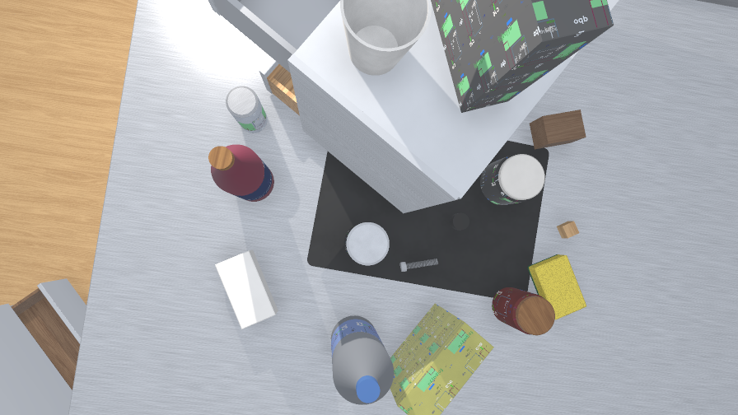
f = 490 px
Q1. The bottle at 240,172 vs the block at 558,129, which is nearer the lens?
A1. bottle

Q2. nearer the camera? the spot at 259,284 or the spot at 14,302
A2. spot at 259,284

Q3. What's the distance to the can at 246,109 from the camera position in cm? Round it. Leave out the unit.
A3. 81

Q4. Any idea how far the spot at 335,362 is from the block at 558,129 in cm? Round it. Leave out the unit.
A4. 59

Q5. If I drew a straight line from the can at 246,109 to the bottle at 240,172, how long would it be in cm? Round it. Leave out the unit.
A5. 15

